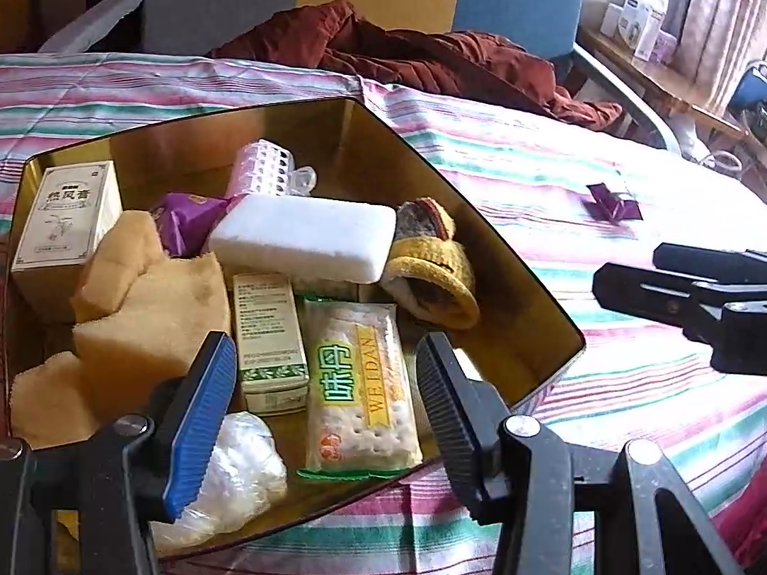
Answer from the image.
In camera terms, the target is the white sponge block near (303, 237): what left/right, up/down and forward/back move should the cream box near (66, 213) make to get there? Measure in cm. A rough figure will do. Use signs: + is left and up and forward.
(-14, -1, 1)

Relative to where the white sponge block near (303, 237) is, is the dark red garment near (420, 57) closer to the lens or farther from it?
farther

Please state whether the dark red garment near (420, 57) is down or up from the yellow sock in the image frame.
up

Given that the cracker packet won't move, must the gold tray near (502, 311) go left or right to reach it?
left

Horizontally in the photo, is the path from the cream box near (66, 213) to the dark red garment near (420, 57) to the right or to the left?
right

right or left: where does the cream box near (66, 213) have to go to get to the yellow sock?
right

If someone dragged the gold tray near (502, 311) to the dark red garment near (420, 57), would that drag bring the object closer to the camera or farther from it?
farther

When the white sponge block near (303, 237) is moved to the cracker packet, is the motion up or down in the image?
down

